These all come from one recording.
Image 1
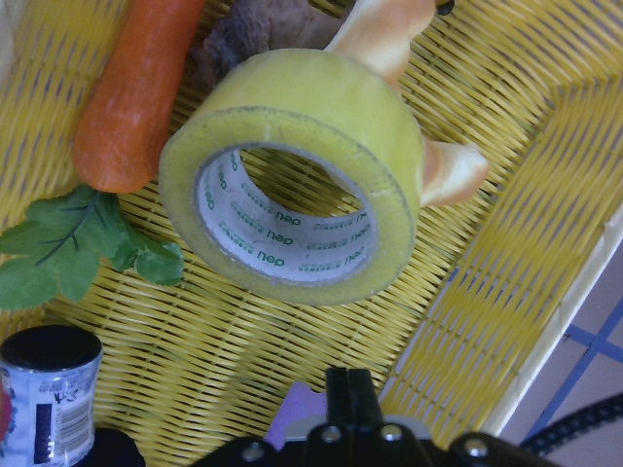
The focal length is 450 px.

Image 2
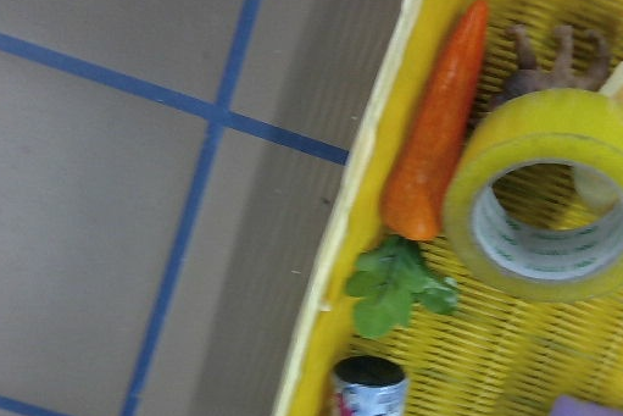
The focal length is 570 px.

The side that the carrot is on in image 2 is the right.
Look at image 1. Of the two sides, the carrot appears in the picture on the left.
